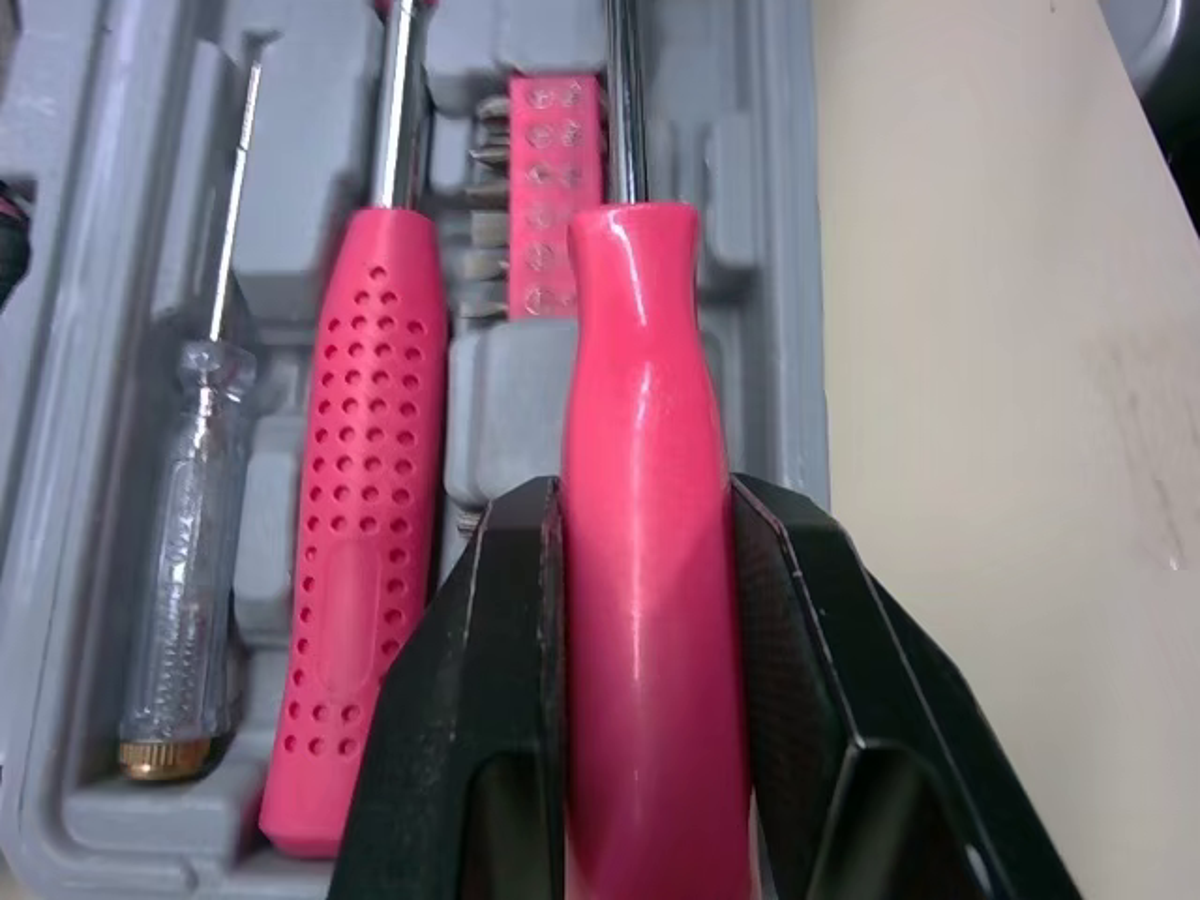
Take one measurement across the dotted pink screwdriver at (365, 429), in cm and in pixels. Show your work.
Real span ≈ 2.0 cm
Endpoints: (309, 423), (440, 438)
Span in pixels = √((440 - 309)² + (438 - 423)²) = 132 px
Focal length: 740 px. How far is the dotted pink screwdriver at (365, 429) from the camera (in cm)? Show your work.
Distance from the camera = focal length · real span / span in pixels = 740 · 2.0 / 132 = 11.2 cm
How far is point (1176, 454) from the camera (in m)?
0.124
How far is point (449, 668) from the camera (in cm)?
6.0
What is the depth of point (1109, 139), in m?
0.134
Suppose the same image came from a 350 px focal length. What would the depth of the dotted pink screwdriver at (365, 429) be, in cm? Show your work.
Distance from the camera = focal length · real span / span in pixels = 350 · 2.0 / 132 = 5.3 cm
